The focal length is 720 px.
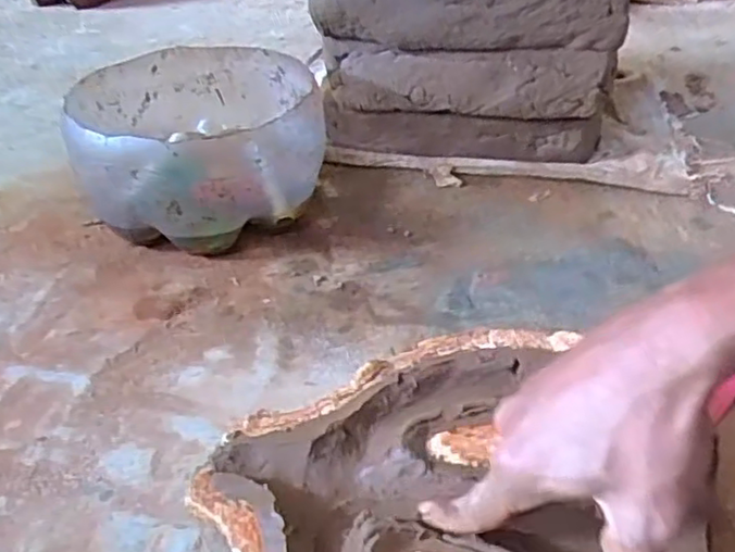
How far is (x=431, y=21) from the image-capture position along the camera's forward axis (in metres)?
0.69

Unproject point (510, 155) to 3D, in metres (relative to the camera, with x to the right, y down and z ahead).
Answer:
(0.156, -0.131, 0.786)

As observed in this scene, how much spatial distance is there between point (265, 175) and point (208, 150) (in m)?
0.06

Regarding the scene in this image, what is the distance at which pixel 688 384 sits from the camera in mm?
284

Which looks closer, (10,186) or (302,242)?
(302,242)

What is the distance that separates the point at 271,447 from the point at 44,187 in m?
0.49

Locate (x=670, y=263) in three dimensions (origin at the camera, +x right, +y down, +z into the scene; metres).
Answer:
(0.270, -0.011, 0.644)

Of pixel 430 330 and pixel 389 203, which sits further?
pixel 389 203

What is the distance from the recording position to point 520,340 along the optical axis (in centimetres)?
47.5

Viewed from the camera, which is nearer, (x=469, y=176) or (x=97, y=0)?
(x=469, y=176)

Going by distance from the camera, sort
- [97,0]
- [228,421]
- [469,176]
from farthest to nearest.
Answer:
[97,0], [469,176], [228,421]

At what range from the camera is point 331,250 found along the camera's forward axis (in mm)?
678

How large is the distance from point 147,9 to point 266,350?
3.408 ft

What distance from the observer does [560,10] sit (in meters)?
0.67

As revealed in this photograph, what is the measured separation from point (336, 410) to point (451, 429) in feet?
0.24

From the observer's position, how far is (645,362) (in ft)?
0.97

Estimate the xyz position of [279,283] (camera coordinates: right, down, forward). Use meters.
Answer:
(-0.078, 0.006, 0.642)

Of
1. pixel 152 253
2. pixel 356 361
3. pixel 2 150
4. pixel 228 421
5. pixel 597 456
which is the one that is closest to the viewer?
pixel 597 456

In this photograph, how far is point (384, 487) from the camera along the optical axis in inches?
16.16

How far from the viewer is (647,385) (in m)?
0.29

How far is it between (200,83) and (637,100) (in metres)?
0.52

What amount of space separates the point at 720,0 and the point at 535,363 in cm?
109.4

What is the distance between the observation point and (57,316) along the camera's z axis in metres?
0.60
